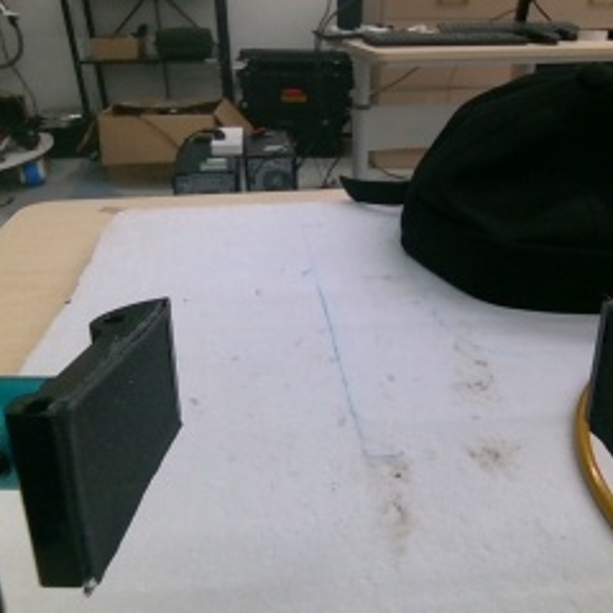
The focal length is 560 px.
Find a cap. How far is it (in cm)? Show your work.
Location: (583, 192)
Edge pixels: (587, 67), (587, 312)
Span in the image = 312 - 67 = 245 px
Physical span ~ 13.3 cm
Depth = focal length * physical span / span in the image = 560 * 13.3 / 245 = 30.4 cm
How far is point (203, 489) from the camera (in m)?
0.188
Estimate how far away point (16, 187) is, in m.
2.542
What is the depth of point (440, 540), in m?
0.170
